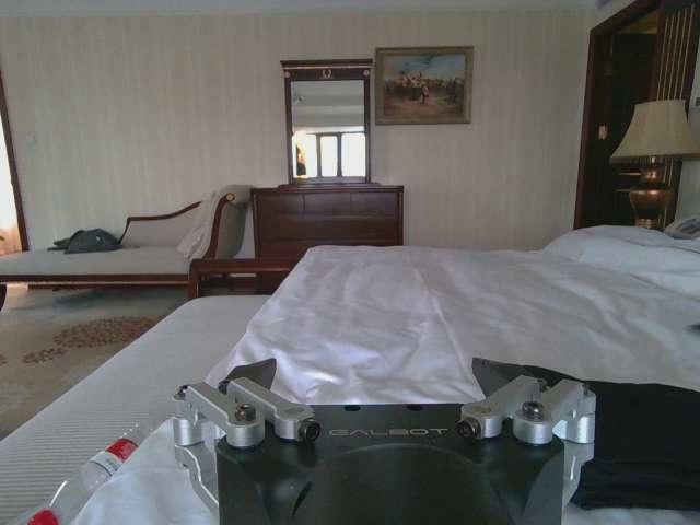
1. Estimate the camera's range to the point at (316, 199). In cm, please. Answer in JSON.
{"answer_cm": 326}
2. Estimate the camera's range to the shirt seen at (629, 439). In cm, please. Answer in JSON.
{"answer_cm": 46}
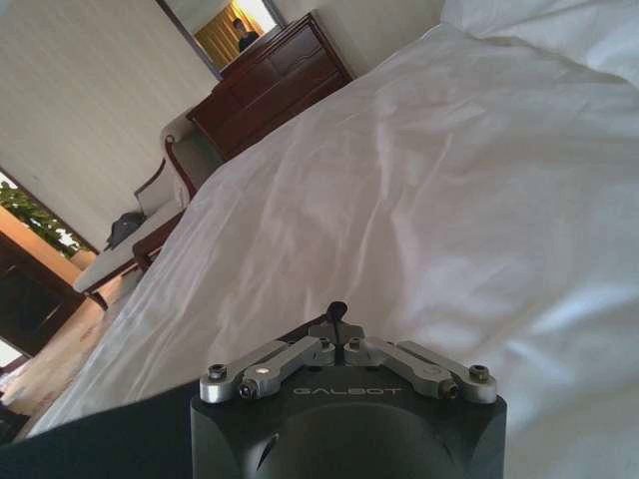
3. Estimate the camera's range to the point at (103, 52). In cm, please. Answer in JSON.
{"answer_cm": 313}
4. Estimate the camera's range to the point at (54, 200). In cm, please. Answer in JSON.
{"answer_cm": 391}
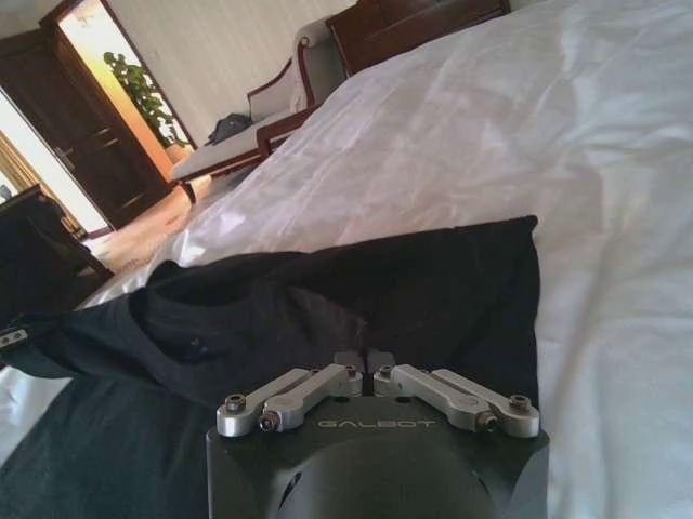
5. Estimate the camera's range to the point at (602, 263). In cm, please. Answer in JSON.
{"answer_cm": 32}
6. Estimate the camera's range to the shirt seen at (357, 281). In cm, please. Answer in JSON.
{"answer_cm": 40}
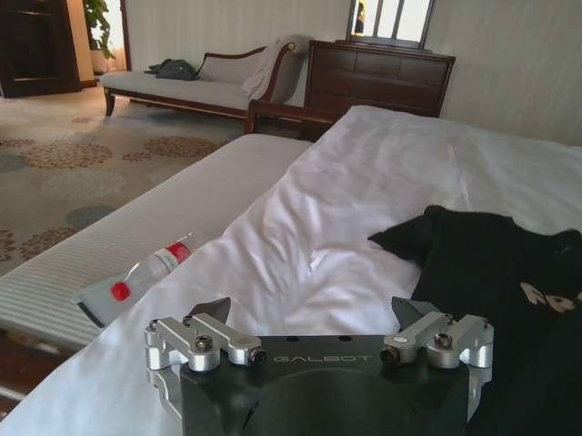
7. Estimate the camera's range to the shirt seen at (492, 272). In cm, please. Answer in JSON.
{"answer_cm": 51}
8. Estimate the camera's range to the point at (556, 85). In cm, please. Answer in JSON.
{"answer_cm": 301}
